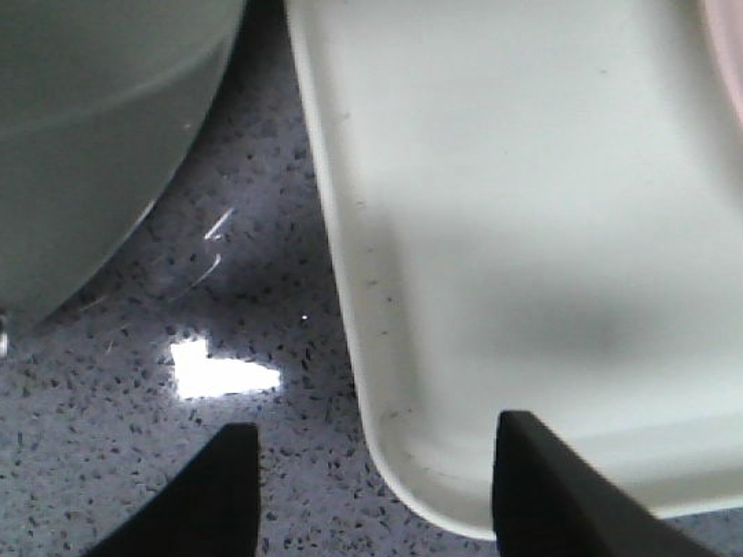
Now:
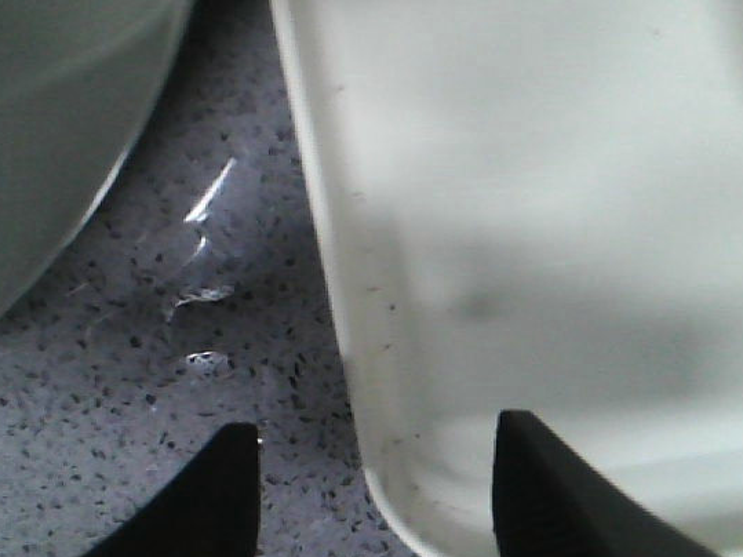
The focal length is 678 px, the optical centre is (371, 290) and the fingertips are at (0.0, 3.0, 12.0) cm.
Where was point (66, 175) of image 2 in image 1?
[120, 188]
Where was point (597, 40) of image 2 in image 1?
[558, 77]
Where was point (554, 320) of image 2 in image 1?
[525, 309]
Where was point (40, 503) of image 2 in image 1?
[82, 474]
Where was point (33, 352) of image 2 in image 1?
[83, 339]
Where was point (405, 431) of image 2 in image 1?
[400, 406]
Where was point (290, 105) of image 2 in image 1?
[305, 129]
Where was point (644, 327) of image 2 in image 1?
[600, 315]
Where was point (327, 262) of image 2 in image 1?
[335, 260]
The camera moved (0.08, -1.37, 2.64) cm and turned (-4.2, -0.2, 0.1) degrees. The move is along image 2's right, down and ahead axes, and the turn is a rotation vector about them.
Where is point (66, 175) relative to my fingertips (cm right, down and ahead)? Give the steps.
Same point in image 1: (120, 188)
Lens distortion: small
Without the rotation = (120, 188) rotated by (4.2, 0.2, -0.1) degrees = (119, 137)
Disparity in x = 119 - 66 = 53 px
Pixels from centre = 119 - 371 = -252 px
Depth = (focal length * move right - pixels from centre * move ahead) / disparity = (678 * 0.08 - (-252) * 2.64) / 53 = (54.24 - (-665.28)) / 53 = 719.52 / 53 = 13.6 cm
Right of the camera = (x - centre x) * depth / focal length = (66 - 371) * 13.6 / 678 = -6.1 cm
Down from the camera = (y - centre y) * depth / focal length = (175 - 290) * 13.6 / 678 = -2.3 cm
Offset = (right, down, depth) - fingertips = (-6.1, -2.3, 13.6) - (0.0, 3.0, 12.0) = (-6.1, -5.3, 1.6) cm
Is that point where the fingertips would close? no
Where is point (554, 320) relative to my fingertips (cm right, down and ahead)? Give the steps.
Same point in image 1: (525, 309)
Lens distortion: small
Without the rotation = (525, 309) rotated by (4.2, 0.2, -0.1) degrees = (528, 259)
Disparity in y = 259 - 320 = -61 px
Pixels from centre = 259 - 290 = -31 px
Depth = (focal length * move down - pixels from centre * move ahead) / disparity = (678 * (-1.37) - (-31) * 2.64) / (-61) = (-928.86 - (-81.84)) / (-61) = -847.02 / (-61) = 13.9 cm
Right of the camera = (x - centre x) * depth / focal length = (554 - 371) * 13.9 / 678 = 3.8 cm
Down from the camera = (y - centre y) * depth / focal length = (320 - 290) * 13.9 / 678 = 0.6 cm
Offset = (right, down, depth) - fingertips = (3.8, 0.6, 13.9) - (0.0, 3.0, 12.0) = (3.8, -2.4, 1.9) cm
Is that point where the fingertips would close? no
